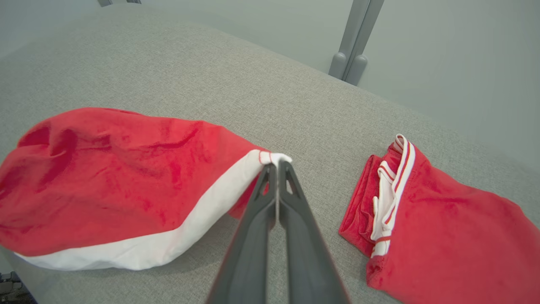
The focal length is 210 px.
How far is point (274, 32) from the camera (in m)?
0.660
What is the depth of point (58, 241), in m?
0.163
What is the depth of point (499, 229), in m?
0.192
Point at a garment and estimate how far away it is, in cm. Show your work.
Location: (122, 180)
Opposite edges: (145, 115), (145, 268)
Size in the image = 268 - 115 = 153 px
Actual size ≈ 13.2 cm
Distance = focal length × actual size / size in the image = 210 × 13.2 / 153 = 18.1 cm
